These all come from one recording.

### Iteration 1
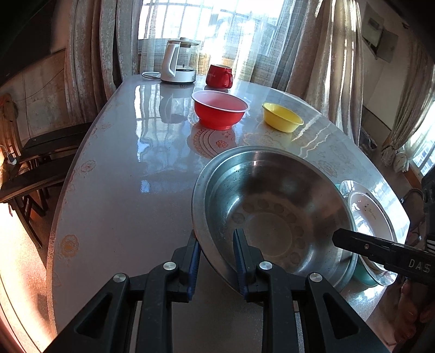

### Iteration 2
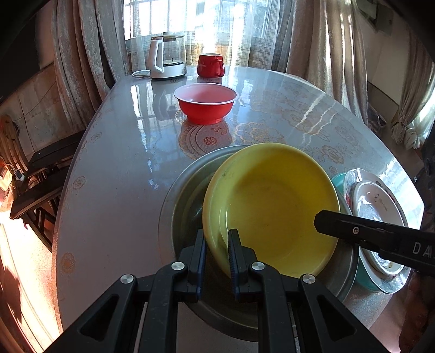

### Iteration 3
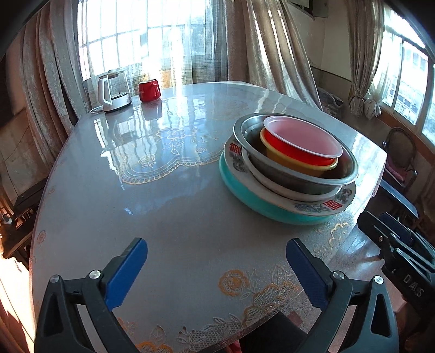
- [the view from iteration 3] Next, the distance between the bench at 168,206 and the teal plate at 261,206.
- Straight line: 10.7 cm.
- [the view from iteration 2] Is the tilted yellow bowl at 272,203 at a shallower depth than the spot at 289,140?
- yes
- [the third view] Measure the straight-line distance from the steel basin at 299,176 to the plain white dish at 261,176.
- 4.4 cm
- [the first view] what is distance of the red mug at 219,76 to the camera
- About 47.6 cm from the camera.
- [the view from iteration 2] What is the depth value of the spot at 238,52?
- I'd estimate 79.3 cm.
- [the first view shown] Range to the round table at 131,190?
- It's about 17.9 cm away.
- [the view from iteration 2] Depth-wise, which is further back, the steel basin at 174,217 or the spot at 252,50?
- I think the spot at 252,50.
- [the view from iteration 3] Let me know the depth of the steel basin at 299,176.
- Approximately 13.2 cm.
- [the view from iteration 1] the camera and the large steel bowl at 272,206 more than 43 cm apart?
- no
